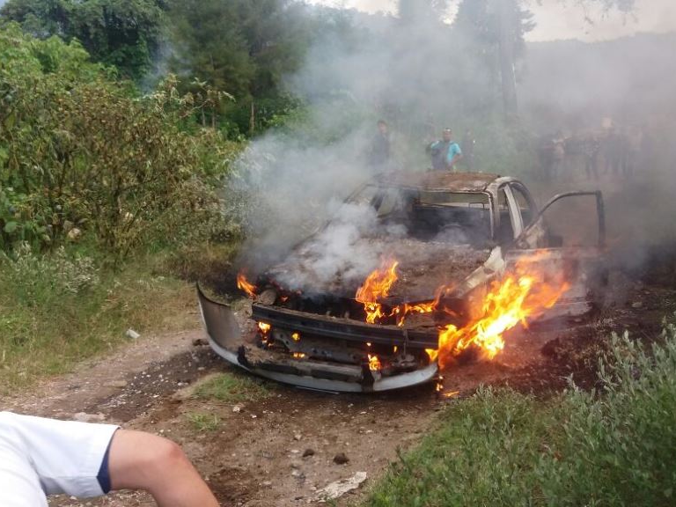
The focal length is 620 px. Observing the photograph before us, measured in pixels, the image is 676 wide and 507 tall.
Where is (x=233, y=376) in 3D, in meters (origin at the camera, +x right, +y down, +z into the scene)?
(-0.95, 1.12, 5.75)

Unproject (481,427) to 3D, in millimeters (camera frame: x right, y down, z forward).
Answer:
(980, 1190, 4219)

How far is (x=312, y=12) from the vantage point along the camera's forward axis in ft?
51.6

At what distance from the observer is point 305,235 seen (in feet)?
22.3

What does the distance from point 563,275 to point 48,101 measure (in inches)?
251

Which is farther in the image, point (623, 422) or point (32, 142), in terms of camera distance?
point (32, 142)

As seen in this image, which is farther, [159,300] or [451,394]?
[159,300]

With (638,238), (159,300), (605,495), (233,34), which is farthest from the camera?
(233,34)

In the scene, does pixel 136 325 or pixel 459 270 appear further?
pixel 136 325

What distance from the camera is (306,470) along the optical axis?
427 centimetres

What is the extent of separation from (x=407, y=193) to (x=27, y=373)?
412 cm

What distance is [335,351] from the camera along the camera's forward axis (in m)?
5.23

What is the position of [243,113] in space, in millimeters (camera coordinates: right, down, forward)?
(-2637, -3909, 17658)

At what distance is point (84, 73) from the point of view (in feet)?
47.3

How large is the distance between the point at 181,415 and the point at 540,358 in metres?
3.17

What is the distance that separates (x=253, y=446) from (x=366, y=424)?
88 centimetres

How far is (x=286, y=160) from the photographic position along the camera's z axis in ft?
34.9

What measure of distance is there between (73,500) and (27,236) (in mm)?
4685

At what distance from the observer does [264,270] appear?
19.3ft

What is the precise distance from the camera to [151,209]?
8627 millimetres

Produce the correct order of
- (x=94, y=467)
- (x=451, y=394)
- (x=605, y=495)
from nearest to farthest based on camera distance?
(x=94, y=467) < (x=605, y=495) < (x=451, y=394)

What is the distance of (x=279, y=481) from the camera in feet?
13.6

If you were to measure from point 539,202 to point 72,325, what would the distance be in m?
11.2
